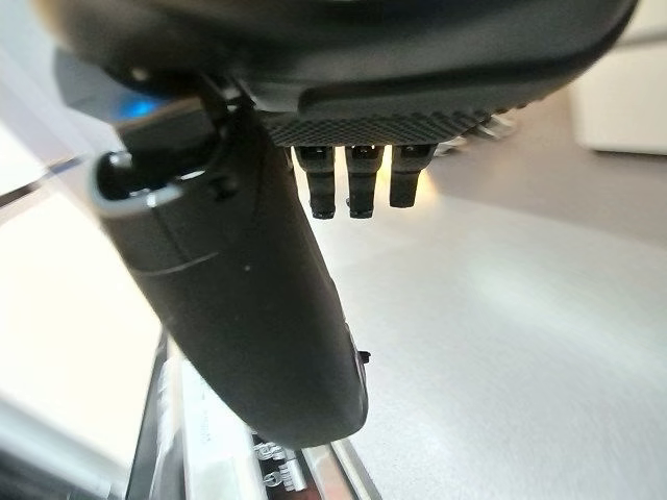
Seen from the camera, which is farther off, point (282, 386) or point (603, 61)?
Answer:
Point (603, 61).
Quick sanity check: point (327, 359) more than 8 inches out from the camera? (yes/no)
Answer:
No.
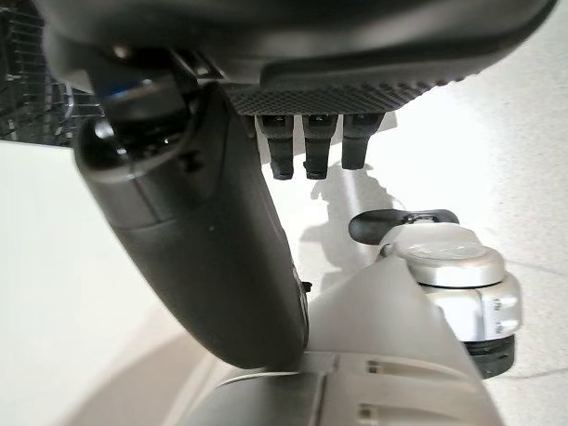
Seen from the camera, which is farther off, point (264, 378) or point (473, 172)?
Answer:
Point (473, 172).
Quick sanity check: point (505, 363) more than 20 inches out from the camera? (yes/no)
Answer:
No.
